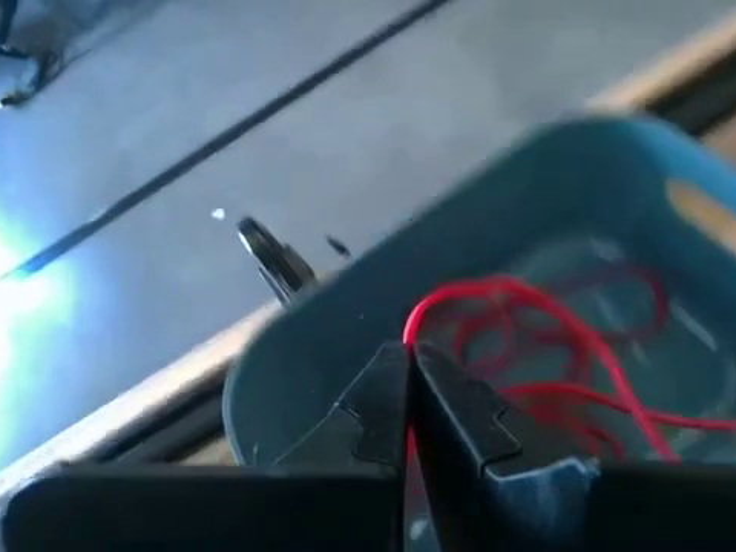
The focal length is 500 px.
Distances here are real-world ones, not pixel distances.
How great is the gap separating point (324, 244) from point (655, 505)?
1302 millimetres

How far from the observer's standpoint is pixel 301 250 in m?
1.34

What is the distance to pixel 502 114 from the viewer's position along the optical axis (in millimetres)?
1323

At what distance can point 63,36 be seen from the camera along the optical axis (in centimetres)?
242.1

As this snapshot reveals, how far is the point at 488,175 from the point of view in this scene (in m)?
0.16

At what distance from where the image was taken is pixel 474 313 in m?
0.19

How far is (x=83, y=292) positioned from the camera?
61.58 inches

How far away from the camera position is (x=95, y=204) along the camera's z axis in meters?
1.74

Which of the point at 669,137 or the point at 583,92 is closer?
the point at 669,137

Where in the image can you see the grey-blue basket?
[732,331]

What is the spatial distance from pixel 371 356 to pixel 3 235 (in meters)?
2.16

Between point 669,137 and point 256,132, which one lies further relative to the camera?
point 256,132

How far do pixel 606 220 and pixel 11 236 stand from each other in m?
2.17

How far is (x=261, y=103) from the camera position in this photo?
1681 mm

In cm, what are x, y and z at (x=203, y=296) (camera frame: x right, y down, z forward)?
(-46.1, 5.8, 138.8)

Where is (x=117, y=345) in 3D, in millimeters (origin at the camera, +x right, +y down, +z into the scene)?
(-721, 201, 1419)

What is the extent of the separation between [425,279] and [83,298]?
1.65 metres

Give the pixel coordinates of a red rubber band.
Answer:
[509,313]

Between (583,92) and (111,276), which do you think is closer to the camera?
(583,92)
